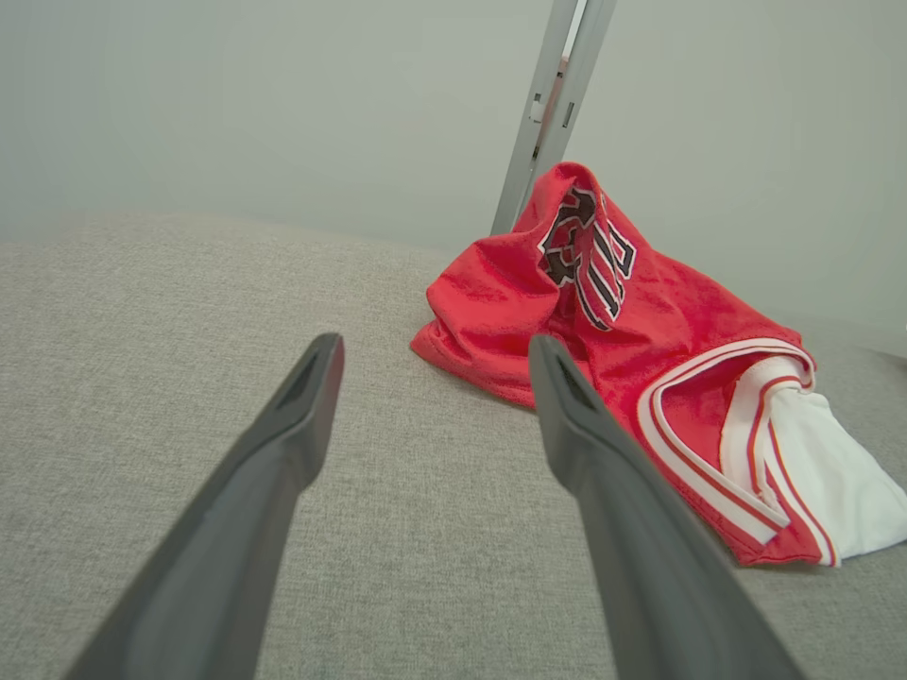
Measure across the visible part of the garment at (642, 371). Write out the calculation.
Actual size: about 28.0 cm
Edge pixels: (476, 241), (872, 552)
Size in pixels = sqrt((872 - 476)^2 + (552 - 241)^2) = 504 px
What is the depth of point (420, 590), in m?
0.186
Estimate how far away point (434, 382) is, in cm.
28.1
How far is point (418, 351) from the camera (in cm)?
30.0
